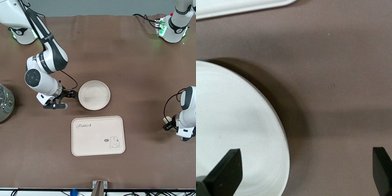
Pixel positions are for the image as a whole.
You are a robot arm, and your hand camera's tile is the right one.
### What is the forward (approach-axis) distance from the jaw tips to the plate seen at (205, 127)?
10.9 cm

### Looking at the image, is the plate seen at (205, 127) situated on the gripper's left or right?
Left

